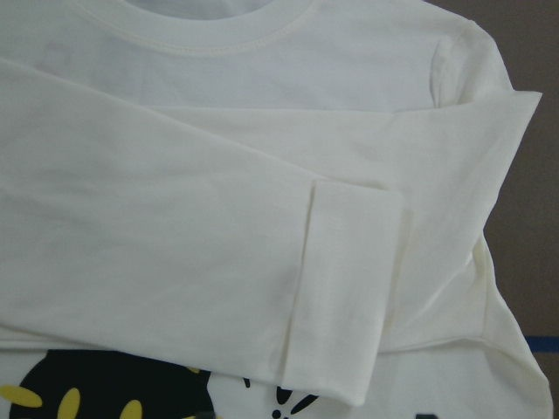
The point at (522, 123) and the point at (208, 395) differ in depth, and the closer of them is the point at (208, 395).
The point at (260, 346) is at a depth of 22.2 centimetres.
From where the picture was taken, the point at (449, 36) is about 29.9 centimetres away.
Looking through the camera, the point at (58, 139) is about 22.9 centimetres away.
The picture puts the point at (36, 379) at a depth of 20.1 centimetres.
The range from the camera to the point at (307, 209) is 24.7 centimetres.
